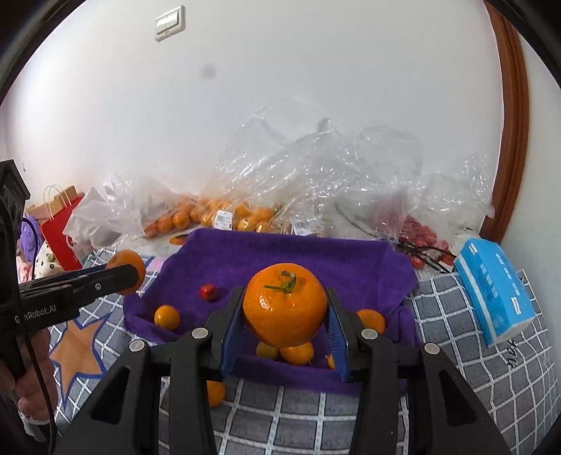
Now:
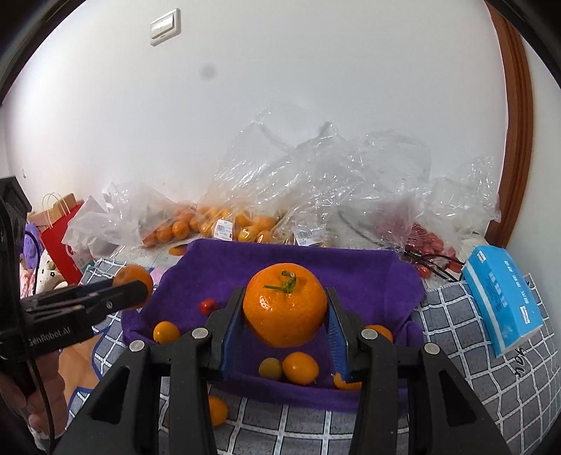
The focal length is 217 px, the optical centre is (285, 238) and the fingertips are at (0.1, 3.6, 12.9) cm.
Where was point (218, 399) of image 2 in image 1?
[216, 382]
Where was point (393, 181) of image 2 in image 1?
[387, 174]
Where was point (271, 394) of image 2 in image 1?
[268, 374]
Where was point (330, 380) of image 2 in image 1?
[325, 362]
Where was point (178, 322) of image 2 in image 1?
[179, 307]
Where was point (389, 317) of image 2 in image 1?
[381, 304]
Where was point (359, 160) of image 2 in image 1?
[353, 152]
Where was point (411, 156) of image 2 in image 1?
[404, 150]
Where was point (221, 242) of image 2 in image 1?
[221, 231]
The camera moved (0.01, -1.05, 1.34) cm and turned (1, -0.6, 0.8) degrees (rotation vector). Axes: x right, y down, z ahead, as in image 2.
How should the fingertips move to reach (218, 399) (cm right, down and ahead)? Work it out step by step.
In image 1: (216, 382)
Lens distortion: too large to triangulate
Depth by eye ≈ 15.8 cm
Right of the camera ≈ -6.4 cm
Down from the camera ≈ 15.5 cm
From the fingertips = (right, down, depth) − fingertips = (-6.4, 15.5, 15.8) − (0.1, 3.6, 12.9) = (-6.5, 11.9, 2.9) cm
Between the fingers? no
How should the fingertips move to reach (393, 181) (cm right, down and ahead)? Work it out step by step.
In image 1: (387, 174)
Lens distortion: too large to triangulate
Depth by eye ≈ 23.8 cm
Right of the camera ≈ 13.5 cm
Down from the camera ≈ -7.1 cm
From the fingertips = (right, down, depth) − fingertips = (13.5, -7.1, 23.8) − (0.1, 3.6, 12.9) = (13.4, -10.7, 10.9) cm
Between the fingers? no
